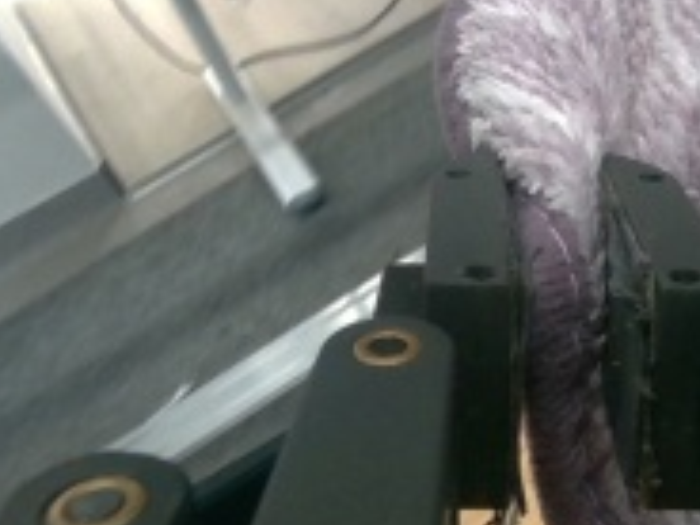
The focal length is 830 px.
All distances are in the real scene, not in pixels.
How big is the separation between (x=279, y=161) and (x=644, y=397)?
142.8 cm

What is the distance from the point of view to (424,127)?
1.495m

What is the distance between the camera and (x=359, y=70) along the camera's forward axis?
5.468 feet

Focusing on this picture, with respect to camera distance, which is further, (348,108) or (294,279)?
(348,108)

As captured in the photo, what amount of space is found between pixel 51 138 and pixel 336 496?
60.46 inches

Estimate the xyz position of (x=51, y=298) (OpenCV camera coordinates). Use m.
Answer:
(-0.491, 0.059, 1.497)

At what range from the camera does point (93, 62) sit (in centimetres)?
196.6

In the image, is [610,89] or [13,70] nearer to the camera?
[610,89]

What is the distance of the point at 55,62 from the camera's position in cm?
200.9

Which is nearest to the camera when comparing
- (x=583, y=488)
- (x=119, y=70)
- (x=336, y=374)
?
(x=336, y=374)

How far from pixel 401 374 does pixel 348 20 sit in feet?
5.921

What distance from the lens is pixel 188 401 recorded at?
1248 millimetres

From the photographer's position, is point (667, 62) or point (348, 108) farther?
point (348, 108)

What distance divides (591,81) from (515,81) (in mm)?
14

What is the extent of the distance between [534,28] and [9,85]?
56.49 inches

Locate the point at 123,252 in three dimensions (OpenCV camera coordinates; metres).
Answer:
(-0.381, -0.018, 1.517)

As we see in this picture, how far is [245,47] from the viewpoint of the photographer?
6.036ft

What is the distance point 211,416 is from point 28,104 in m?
0.616

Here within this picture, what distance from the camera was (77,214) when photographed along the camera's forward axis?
158.3cm

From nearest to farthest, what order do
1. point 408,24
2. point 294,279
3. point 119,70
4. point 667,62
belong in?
point 667,62 < point 294,279 < point 408,24 < point 119,70

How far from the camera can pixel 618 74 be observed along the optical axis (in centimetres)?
12.1

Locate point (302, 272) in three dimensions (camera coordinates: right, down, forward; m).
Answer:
(-0.069, 0.014, 1.354)

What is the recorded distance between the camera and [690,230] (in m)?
0.084
